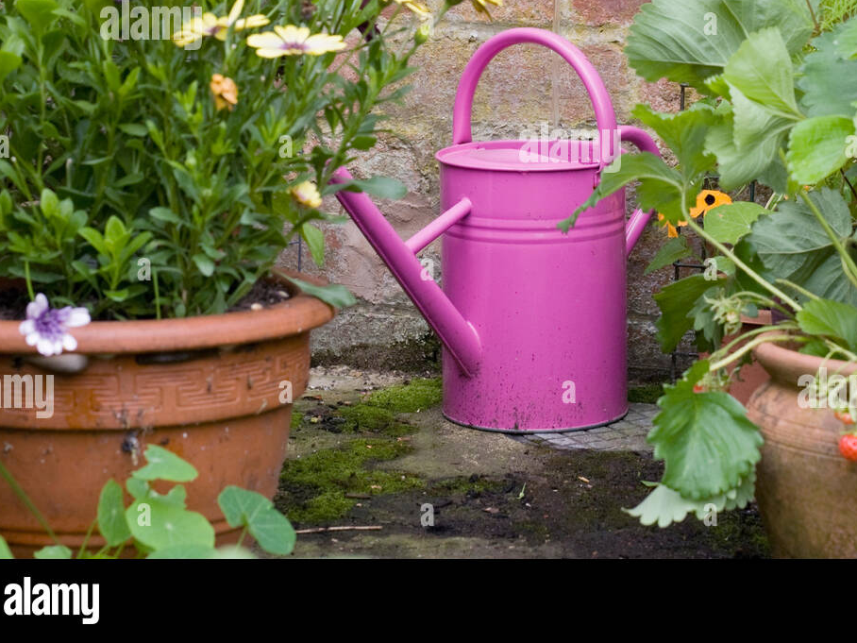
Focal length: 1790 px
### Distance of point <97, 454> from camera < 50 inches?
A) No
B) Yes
B) Yes

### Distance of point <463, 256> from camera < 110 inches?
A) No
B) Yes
B) Yes

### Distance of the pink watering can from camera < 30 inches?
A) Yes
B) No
B) No

